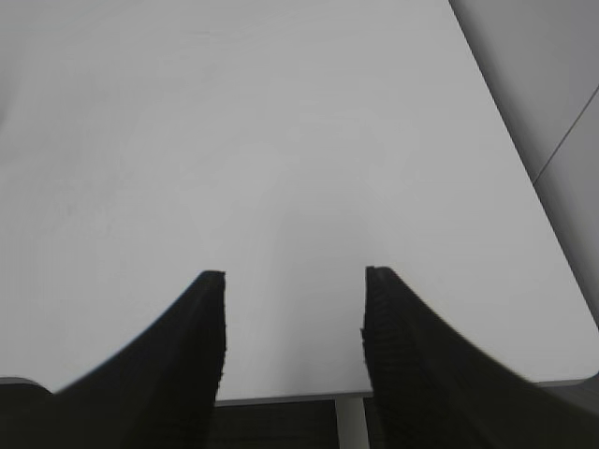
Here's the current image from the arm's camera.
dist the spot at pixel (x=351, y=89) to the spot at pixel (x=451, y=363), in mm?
483 mm
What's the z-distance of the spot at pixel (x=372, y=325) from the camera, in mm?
110 mm
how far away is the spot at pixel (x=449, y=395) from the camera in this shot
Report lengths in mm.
67 mm
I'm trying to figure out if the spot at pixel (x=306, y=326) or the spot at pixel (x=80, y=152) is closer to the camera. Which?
the spot at pixel (x=306, y=326)
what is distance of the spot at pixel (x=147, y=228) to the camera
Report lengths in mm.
408 mm
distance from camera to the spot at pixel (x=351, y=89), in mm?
530 mm
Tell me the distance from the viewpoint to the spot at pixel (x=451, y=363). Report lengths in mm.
77 mm
